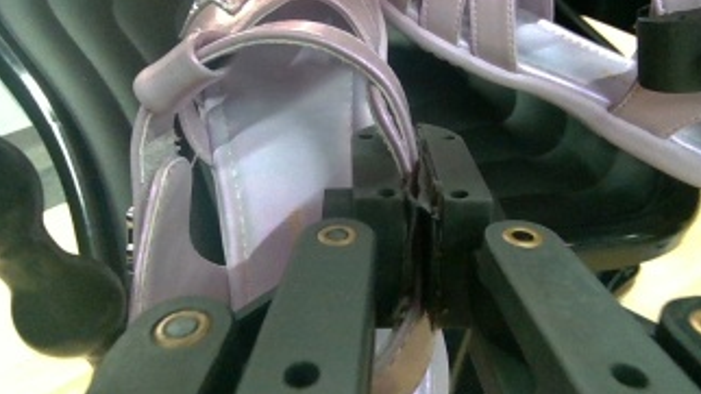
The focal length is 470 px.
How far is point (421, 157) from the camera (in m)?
0.110
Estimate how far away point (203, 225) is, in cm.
13.8
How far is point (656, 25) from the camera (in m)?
0.136
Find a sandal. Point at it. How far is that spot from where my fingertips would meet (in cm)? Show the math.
Where the fingertips would meet: at (392, 151), depth ≈ 10.8 cm
Sandal: at (275, 79), depth ≈ 13.1 cm
Ahead = object depth − fingertip depth = 13.1 − 10.8 = 2.3 cm
Right of the fingertips ≈ -3.1 cm
Down from the fingertips ≈ -2.1 cm
Total distance = √(ahead² + right² + down²) = √(2.3² + (-3.1)² + (-2.1)²) = 4.4 cm
